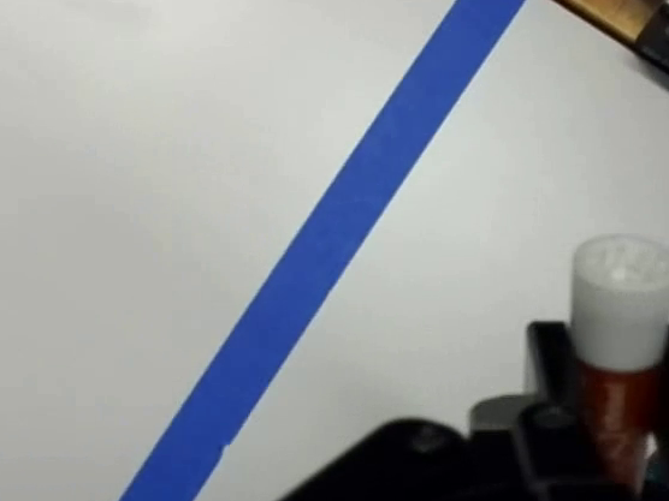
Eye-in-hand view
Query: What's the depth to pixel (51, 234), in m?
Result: 0.359 m.
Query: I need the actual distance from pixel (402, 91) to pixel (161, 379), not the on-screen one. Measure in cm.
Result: 14.7 cm.
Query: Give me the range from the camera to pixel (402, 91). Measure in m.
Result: 0.358 m.
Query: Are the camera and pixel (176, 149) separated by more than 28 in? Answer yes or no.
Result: No.
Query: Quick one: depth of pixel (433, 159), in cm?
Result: 35.4 cm.
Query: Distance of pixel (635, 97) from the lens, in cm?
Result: 35.3 cm.
